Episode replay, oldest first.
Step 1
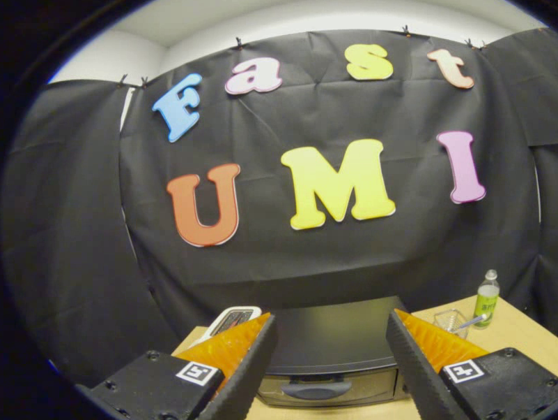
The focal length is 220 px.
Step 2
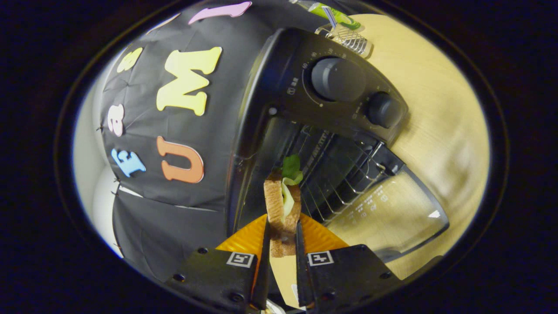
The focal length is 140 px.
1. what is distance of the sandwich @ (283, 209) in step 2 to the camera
12.1 cm
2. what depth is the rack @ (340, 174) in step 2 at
20.5 cm
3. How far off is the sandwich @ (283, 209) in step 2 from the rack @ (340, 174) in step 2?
12.5 cm
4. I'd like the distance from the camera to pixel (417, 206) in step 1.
64.1 cm
